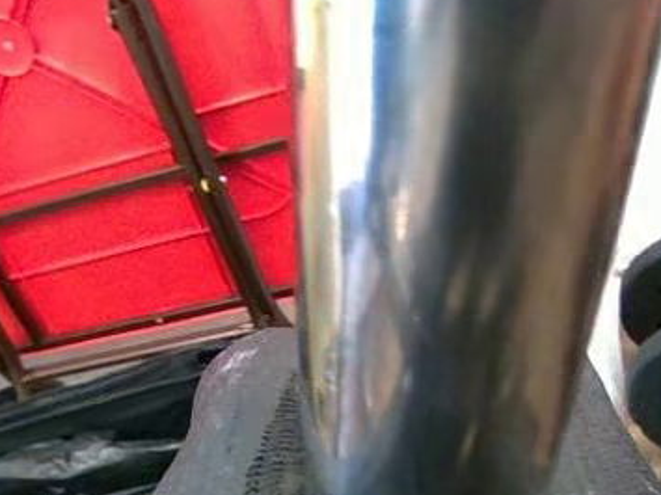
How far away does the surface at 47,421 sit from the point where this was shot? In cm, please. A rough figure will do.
Along the camera's viewing axis, the surface at 47,421 is 82 centimetres out.
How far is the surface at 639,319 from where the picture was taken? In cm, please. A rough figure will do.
In camera coordinates, the surface at 639,319 has a depth of 99 centimetres.
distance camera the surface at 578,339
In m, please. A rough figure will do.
Looking through the camera, the surface at 578,339 is about 0.06 metres away.
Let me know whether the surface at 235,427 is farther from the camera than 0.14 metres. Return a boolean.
False
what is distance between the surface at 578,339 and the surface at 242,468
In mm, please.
The real-world distance between the surface at 578,339 and the surface at 242,468 is approximately 29 millimetres.
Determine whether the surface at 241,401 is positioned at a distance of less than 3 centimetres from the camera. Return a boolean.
False
